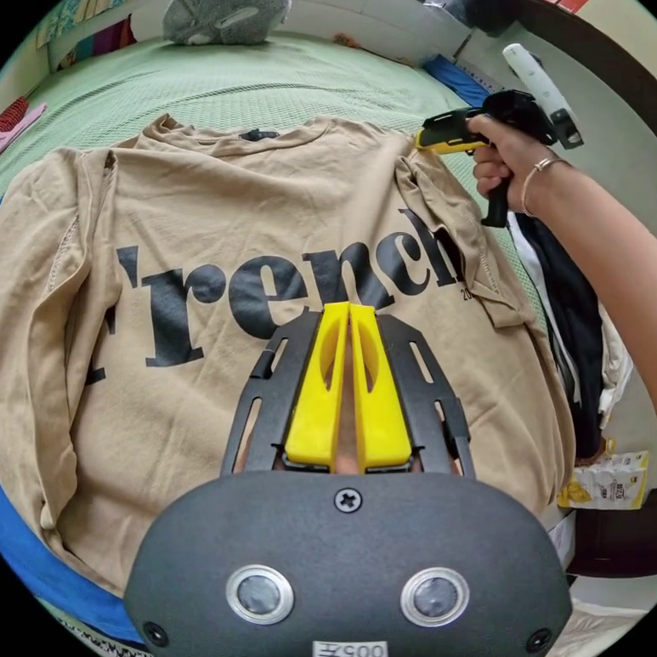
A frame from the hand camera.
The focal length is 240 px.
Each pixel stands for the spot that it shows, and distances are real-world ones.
Point x=165, y=277 and point x=359, y=297 are 6 inches apart.
Ranking point x=359, y=297 and point x=513, y=286 by depth, the farther comes out as point x=513, y=286.
The actual distance between point x=359, y=140 and point x=147, y=362 is close to 13 inches.
From where the picture was taken, point x=312, y=140 is about 9 inches away.
Seen from the camera, point x=359, y=140 lies further off than point x=165, y=277 by about 4 inches.
The image puts point x=308, y=177 at a depth of 9 inches.
Measured from the camera, point x=147, y=362 is 5 inches away.
The segment joining point x=308, y=177 and point x=513, y=286 has a length of 12 inches.
